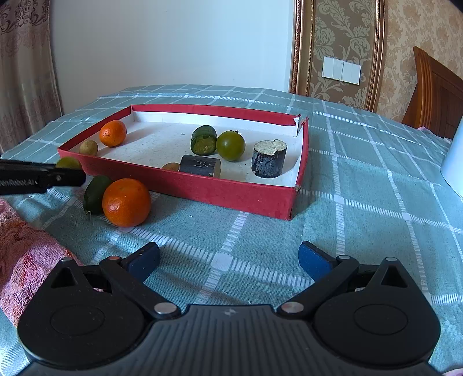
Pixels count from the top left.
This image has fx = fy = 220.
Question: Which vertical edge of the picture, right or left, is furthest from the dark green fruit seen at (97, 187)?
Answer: right

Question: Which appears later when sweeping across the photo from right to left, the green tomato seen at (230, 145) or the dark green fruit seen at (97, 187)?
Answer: the dark green fruit

